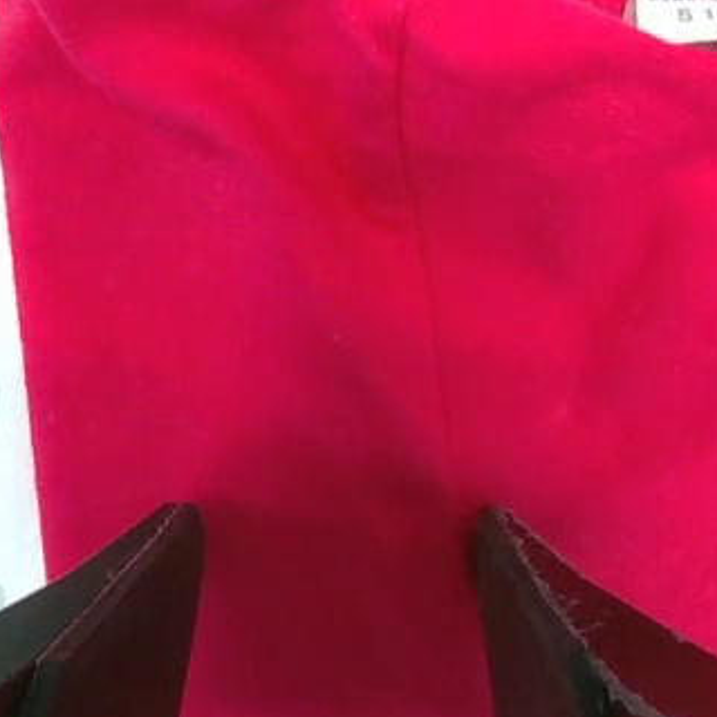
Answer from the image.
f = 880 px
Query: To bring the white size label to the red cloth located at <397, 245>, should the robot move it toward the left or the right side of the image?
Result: left
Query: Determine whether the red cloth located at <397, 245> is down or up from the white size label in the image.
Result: down
